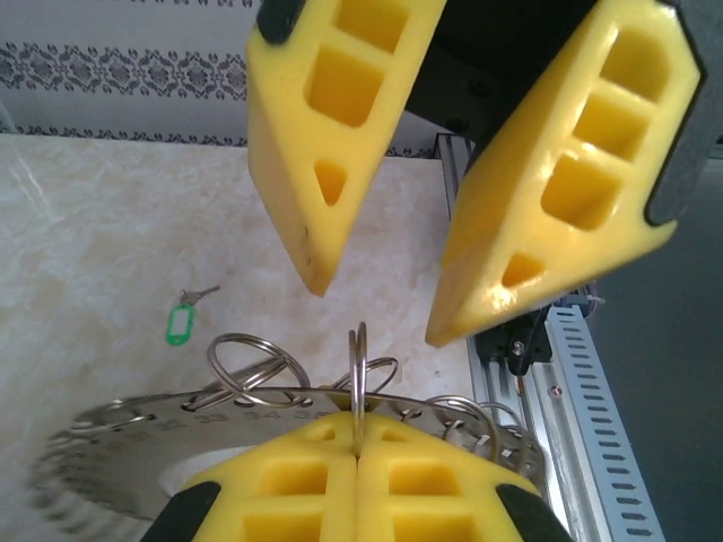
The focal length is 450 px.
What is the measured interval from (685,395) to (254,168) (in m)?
0.481

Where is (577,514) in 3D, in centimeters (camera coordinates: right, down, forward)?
(17.3, 18.5, 33.9)

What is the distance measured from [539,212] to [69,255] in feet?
1.847

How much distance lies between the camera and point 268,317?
45.6 centimetres

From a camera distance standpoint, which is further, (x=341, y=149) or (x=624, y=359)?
(x=624, y=359)

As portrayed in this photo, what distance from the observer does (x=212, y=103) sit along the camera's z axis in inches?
27.22

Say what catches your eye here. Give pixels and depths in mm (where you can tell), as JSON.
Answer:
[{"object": "small upright split ring", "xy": [359, 360]}, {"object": "green tag", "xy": [181, 323], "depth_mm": 447}, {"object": "keyring", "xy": [234, 385]}]

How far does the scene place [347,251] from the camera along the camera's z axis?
525 millimetres

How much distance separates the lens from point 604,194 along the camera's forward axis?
0.234 ft

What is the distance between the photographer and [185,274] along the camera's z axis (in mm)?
491

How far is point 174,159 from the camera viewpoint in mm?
638

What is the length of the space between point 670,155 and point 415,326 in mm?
390

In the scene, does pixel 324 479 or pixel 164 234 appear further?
pixel 164 234

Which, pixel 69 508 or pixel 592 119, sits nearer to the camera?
pixel 592 119

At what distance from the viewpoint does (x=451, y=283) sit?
82 mm

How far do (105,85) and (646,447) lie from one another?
0.832m

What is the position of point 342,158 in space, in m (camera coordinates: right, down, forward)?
(-0.002, -0.017, 0.067)

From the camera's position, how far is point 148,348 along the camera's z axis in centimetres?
42.7
